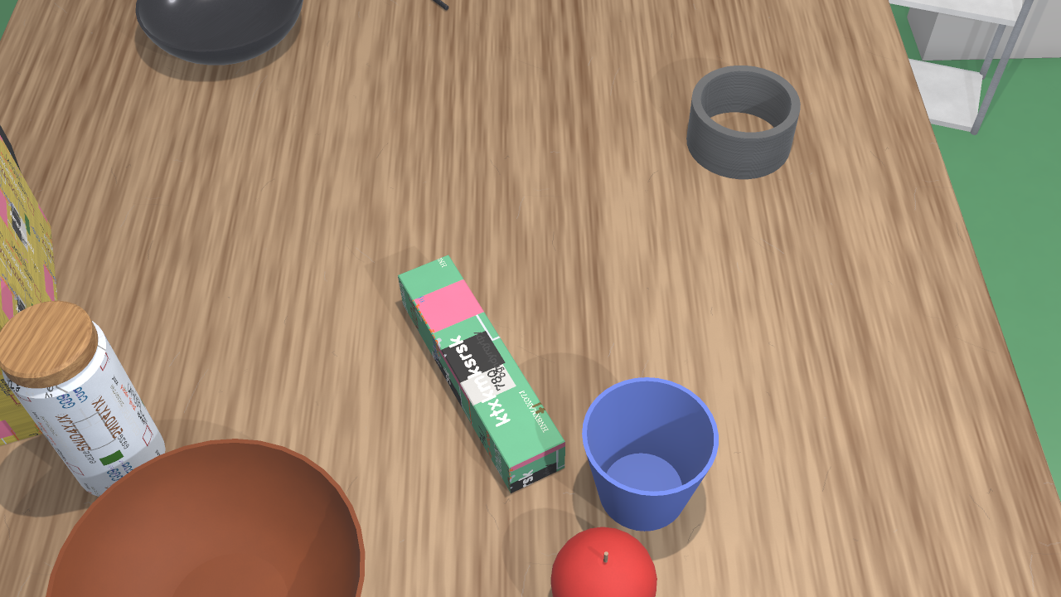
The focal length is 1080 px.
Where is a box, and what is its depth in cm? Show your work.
Position in the image: (482, 375)
Edge pixels: (451, 388), (510, 355)
Span in the image = √((510 − 451)² + (388 − 355)²) = 68 px
True span ≈ 4.9 cm
Distance = focal length × true span / span in the image = 1080 × 4.9 / 68 = 77.8 cm
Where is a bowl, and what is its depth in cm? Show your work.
Position in the image: (217, 27)
Edge pixels: (145, 32), (288, 32)
Span in the image = 288 − 145 = 143 px
True span ≈ 14.0 cm
Distance = focal length × true span / span in the image = 1080 × 14.0 / 143 = 105.7 cm
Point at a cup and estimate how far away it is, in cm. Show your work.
Position in the image: (648, 449)
Edge pixels: (632, 379), (675, 518)
Span in the image = √((675 − 632)² + (518 − 379)²) = 145 px
True span ≈ 9.4 cm
Distance = focal length × true span / span in the image = 1080 × 9.4 / 145 = 70.0 cm
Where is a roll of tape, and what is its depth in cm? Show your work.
Position in the image: (746, 99)
Edge pixels: (735, 178), (751, 66)
Span in the image = √((751 − 735)² + (178 − 66)²) = 113 px
True span ≈ 10.3 cm
Distance = focal length × true span / span in the image = 1080 × 10.3 / 113 = 98.4 cm
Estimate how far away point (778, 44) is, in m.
1.035
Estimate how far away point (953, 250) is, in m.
0.876
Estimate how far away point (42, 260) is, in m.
0.847
